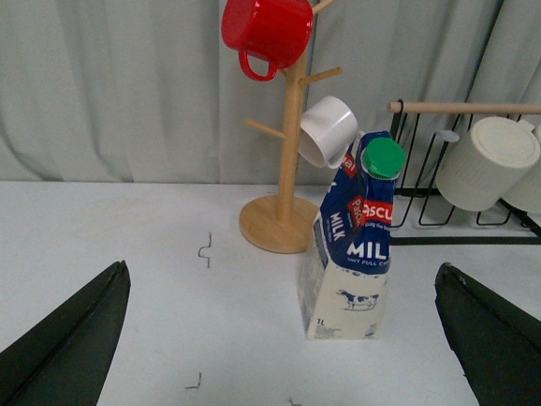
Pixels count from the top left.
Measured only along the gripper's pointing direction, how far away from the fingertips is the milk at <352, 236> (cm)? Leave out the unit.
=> 16.3
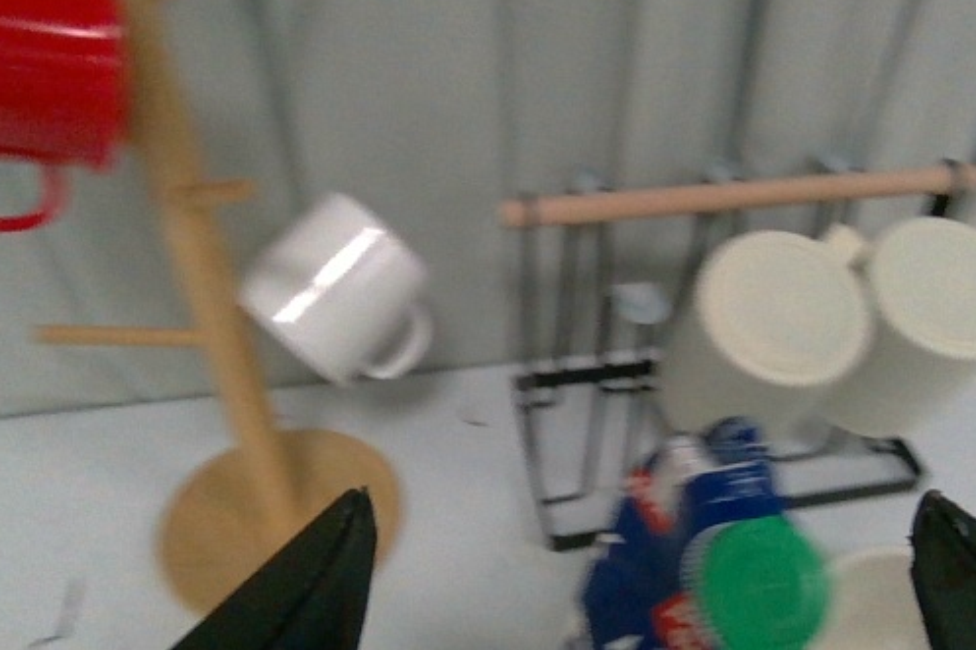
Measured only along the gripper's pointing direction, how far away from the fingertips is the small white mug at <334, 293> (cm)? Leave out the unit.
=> 22.5
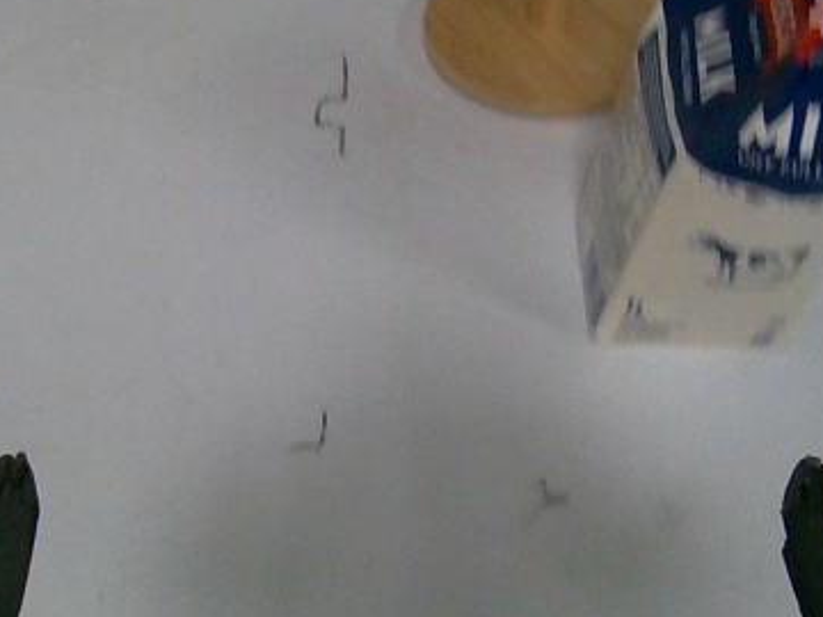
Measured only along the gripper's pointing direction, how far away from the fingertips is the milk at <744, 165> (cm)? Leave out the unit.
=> 15.7
